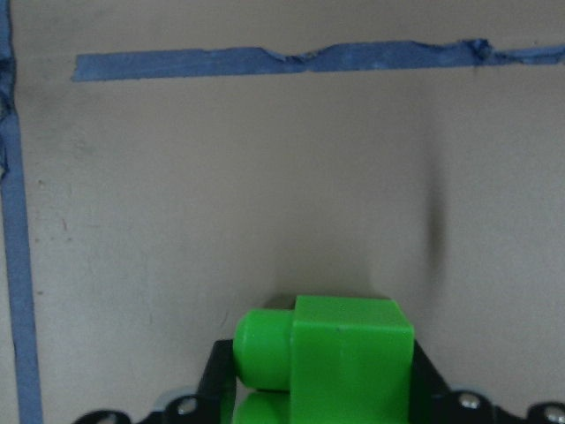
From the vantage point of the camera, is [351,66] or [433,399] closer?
[433,399]

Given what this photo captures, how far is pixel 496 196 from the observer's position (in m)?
0.15

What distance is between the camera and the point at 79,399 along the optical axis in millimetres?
172

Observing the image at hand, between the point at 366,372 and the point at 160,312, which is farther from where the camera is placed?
the point at 160,312

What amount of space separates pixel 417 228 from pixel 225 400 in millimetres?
92

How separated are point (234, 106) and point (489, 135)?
0.316ft

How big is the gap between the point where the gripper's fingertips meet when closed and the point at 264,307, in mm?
28

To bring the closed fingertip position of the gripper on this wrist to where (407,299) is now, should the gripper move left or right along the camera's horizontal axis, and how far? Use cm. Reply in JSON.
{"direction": "right", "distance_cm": 3.6}

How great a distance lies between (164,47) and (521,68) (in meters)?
0.13

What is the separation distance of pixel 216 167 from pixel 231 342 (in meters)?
0.07

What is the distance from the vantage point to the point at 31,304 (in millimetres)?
168

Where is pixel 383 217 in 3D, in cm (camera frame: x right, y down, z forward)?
(3.8, 0.2, 15.8)

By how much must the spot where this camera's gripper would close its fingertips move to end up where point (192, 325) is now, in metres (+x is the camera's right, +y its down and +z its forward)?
(-0.049, -0.012, 0.006)

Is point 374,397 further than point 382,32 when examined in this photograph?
No

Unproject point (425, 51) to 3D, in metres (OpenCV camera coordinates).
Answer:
(0.052, -0.059, 0.151)

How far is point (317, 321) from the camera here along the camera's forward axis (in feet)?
0.43

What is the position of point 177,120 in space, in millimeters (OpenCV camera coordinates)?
(-41, -35, 158)

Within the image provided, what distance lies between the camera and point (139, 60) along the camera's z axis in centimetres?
15.7

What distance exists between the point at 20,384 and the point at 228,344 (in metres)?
0.10

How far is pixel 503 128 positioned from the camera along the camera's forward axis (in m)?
0.15

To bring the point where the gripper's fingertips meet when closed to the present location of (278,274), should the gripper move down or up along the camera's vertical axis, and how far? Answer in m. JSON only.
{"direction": "up", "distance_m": 0.033}

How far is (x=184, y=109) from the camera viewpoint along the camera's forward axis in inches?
6.21

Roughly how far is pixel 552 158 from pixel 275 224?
4.20 inches

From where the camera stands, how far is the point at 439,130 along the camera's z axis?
0.15 metres

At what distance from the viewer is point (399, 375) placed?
12.9 centimetres
